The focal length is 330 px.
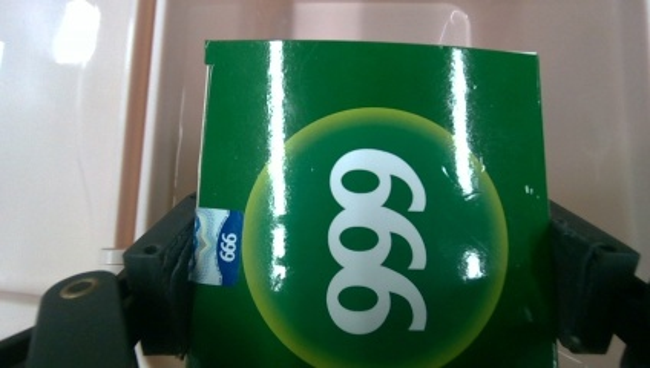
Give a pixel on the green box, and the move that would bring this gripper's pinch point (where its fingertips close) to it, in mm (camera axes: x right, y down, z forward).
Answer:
[368,207], offset (0, -2, -39)

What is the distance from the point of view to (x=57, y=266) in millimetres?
134

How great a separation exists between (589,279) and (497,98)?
1.66 inches

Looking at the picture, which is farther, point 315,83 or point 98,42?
point 98,42

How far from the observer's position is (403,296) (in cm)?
7.3

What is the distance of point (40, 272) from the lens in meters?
0.134

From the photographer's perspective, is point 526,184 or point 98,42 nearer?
point 526,184

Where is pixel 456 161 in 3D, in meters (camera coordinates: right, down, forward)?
(0.030, -0.005, 0.075)

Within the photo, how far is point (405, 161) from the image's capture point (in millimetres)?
75

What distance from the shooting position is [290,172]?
0.247ft

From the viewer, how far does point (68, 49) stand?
5.91 inches

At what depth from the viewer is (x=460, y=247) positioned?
0.074 metres

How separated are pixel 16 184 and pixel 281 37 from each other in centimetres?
17.6

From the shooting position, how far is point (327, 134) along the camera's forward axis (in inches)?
2.99

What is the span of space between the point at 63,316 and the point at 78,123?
12.1 centimetres

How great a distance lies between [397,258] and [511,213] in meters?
0.028

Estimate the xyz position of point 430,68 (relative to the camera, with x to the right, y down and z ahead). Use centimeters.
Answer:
(2.4, -2.7, 7.7)
